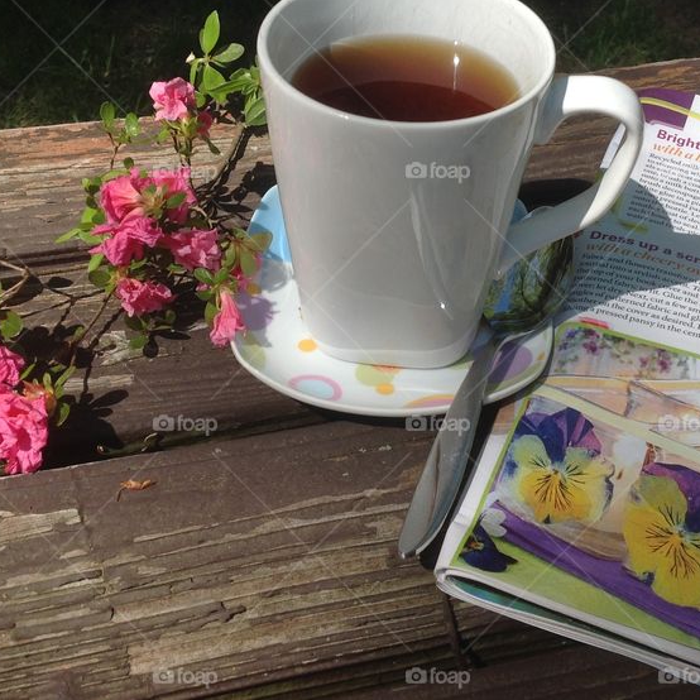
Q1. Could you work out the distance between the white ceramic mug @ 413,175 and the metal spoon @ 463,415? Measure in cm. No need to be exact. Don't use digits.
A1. eight centimetres

